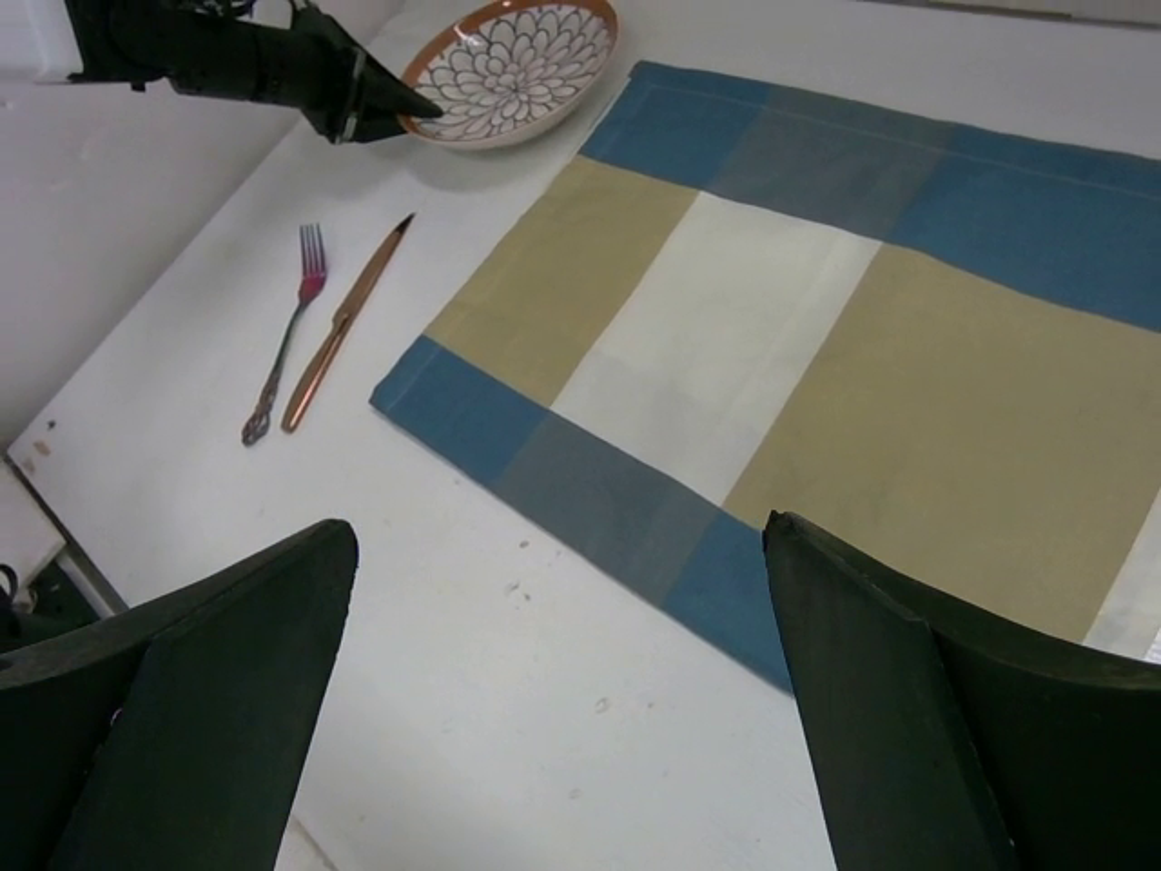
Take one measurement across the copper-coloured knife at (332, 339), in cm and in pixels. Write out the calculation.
Physical span ≈ 19.5 cm
Edge pixels: (283, 429), (394, 229)
Apparent span = sqrt((394 - 283)^2 + (429 - 229)^2) = 229 px
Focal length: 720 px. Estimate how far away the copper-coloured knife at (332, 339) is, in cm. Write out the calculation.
Distance = focal length * physical span / apparent span = 720 * 19.5 / 229 = 61.3 cm
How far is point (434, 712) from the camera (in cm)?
41.4
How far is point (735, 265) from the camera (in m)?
0.471
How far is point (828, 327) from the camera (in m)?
0.426
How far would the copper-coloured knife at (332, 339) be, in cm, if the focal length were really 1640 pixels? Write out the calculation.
Distance = focal length * physical span / apparent span = 1640 * 19.5 / 229 = 139.7 cm
